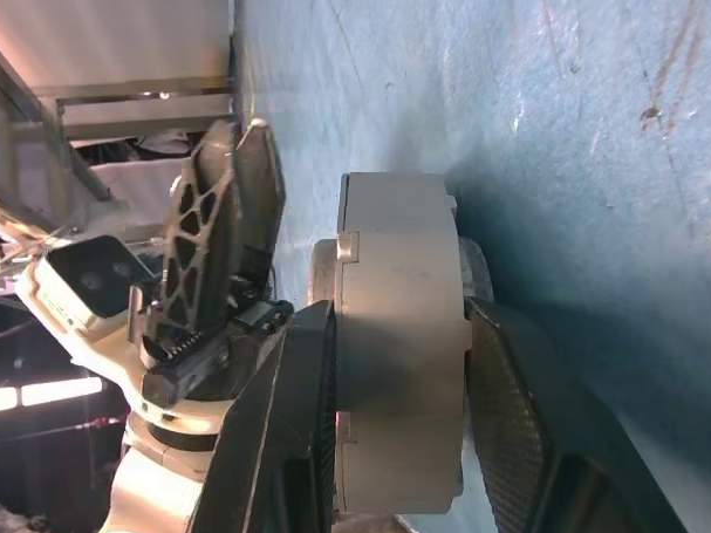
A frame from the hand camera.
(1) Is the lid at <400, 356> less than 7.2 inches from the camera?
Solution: yes
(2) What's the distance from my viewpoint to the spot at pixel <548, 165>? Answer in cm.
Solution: ~10.6 centimetres
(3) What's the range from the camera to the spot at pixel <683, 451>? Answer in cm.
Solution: ~8.3 centimetres
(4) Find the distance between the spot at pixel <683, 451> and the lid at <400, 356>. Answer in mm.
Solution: ~53 millimetres
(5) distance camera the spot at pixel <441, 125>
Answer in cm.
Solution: ~15.4 centimetres
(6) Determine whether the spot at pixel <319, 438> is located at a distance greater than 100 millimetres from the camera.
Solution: no
